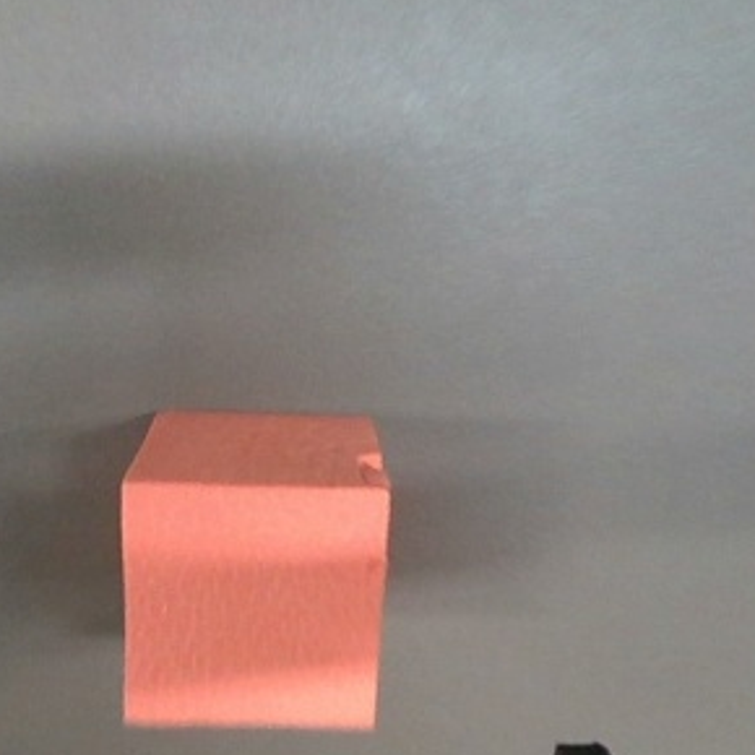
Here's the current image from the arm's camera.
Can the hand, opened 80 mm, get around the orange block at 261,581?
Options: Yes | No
Yes
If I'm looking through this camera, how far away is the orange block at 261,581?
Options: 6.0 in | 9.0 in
9.0 in
